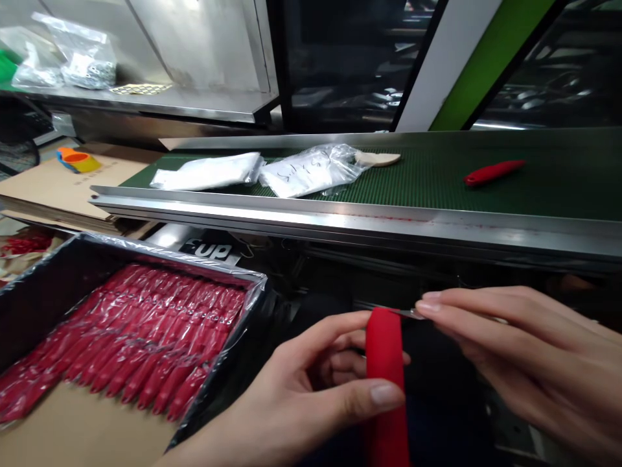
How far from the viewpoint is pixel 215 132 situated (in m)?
0.714

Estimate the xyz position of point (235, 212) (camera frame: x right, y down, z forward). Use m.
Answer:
(-0.163, -0.062, 0.449)

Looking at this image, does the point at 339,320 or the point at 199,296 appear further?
the point at 199,296

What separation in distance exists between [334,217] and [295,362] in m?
0.280

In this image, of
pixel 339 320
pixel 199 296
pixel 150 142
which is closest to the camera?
pixel 339 320

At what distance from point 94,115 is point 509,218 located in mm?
1345

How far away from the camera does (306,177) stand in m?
0.456

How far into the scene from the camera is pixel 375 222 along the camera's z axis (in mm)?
349

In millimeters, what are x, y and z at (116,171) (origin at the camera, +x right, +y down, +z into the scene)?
(-741, -313, 783)

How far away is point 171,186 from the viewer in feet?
1.611

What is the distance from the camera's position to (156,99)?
0.607 m

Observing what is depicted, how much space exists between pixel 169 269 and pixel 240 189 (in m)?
0.387

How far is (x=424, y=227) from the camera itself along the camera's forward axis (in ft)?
1.085

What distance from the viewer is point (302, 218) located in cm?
37.5

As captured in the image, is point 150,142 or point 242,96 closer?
point 242,96

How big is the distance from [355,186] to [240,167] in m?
0.267

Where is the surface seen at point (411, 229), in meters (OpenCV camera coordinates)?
(0.161, -0.009, 0.333)

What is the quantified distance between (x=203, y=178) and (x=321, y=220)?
0.325m

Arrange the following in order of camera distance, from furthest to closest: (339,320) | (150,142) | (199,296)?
(150,142) > (199,296) > (339,320)

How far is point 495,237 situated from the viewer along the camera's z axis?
1.001 ft

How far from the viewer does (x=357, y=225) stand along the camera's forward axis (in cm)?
34.8

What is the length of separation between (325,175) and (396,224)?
0.217m

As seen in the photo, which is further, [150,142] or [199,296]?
[150,142]
